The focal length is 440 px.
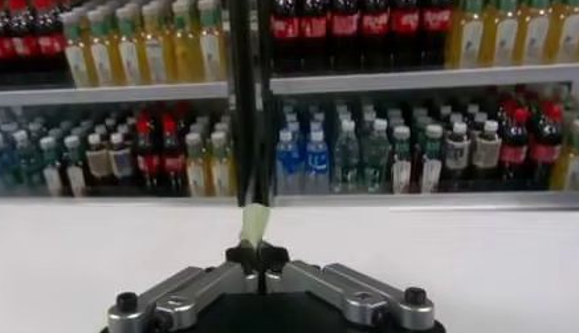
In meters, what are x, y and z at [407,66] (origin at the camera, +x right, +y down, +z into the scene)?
(0.282, -0.241, 1.092)

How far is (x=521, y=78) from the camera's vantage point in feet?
3.503

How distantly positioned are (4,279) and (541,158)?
1184 millimetres

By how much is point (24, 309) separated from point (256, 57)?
0.774 metres

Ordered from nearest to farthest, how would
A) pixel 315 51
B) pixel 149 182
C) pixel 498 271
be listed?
pixel 498 271, pixel 315 51, pixel 149 182

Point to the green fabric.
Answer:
(255, 226)

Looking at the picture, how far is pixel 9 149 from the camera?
119.4 cm

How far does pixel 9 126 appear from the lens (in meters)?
1.241

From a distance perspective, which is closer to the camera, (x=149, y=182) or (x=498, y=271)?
(x=498, y=271)

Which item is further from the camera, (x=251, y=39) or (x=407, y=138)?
(x=407, y=138)

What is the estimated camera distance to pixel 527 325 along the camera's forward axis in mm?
300

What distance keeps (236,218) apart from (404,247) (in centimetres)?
15.0

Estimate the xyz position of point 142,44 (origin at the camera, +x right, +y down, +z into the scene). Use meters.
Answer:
(-0.376, -0.311, 1.081)

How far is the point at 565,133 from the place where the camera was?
114.3 cm

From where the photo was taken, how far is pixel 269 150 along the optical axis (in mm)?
1161

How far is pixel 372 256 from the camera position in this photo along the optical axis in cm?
36.0

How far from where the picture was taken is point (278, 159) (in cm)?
116.8

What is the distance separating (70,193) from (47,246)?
978 millimetres
